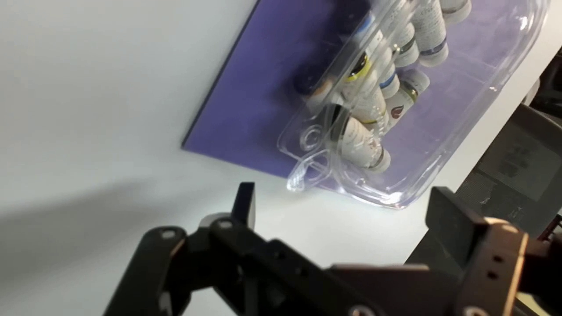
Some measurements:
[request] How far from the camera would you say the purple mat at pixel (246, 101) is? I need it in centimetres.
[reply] about 20.2 centimeters
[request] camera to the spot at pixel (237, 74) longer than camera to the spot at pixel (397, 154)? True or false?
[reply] false
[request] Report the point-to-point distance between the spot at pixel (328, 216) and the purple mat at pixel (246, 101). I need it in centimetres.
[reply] about 18.1 centimeters
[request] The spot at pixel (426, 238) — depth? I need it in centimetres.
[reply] about 61.1 centimeters
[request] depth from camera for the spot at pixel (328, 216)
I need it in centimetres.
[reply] about 33.8 centimeters
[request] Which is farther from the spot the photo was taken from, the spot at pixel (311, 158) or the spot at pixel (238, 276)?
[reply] the spot at pixel (311, 158)
